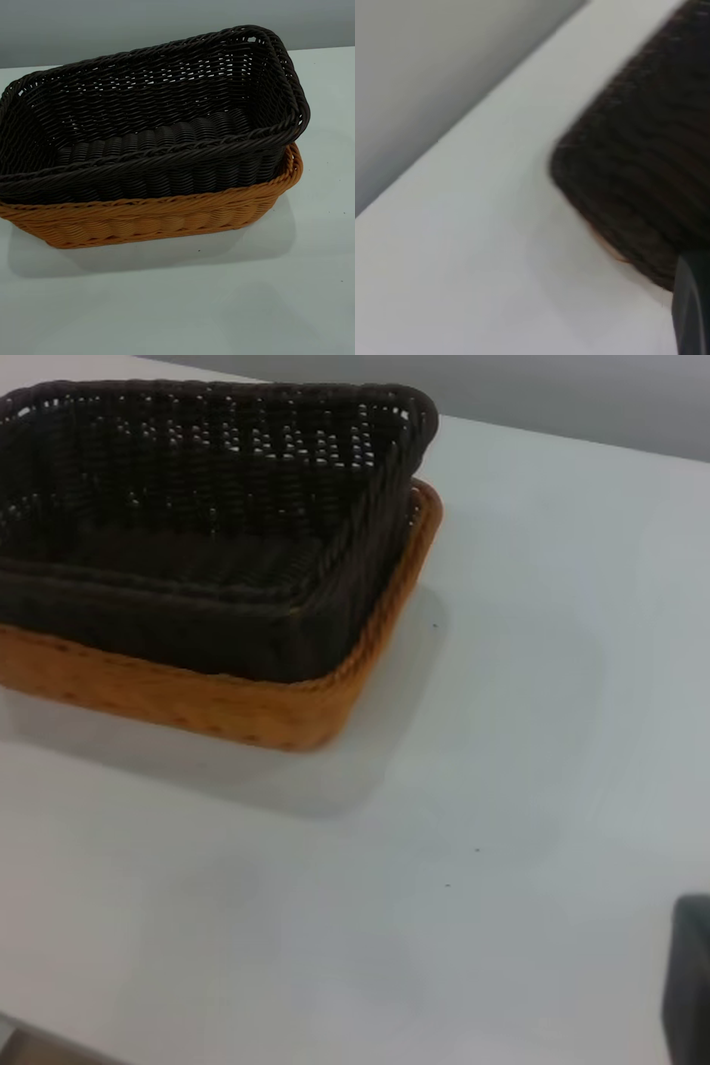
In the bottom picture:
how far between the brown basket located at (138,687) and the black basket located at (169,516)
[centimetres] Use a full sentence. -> In the real scene, the brown basket located at (138,687) and the black basket located at (169,516) are separated by 21 cm, point to point.
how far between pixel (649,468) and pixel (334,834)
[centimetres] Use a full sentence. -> In the real scene, pixel (649,468) and pixel (334,834) are separated by 42 cm, point to point.
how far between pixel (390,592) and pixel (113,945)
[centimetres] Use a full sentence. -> In the real scene, pixel (390,592) and pixel (113,945) are separated by 24 cm, point to point.
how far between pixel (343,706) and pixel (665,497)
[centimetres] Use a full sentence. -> In the real scene, pixel (343,706) and pixel (665,497) are separated by 35 cm, point to point.
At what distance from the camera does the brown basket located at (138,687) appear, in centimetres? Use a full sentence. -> From the lens, the brown basket located at (138,687) is about 51 cm away.
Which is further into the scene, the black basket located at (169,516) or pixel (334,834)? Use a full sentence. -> Of the black basket located at (169,516) and pixel (334,834), the one farther from the camera is the black basket located at (169,516).
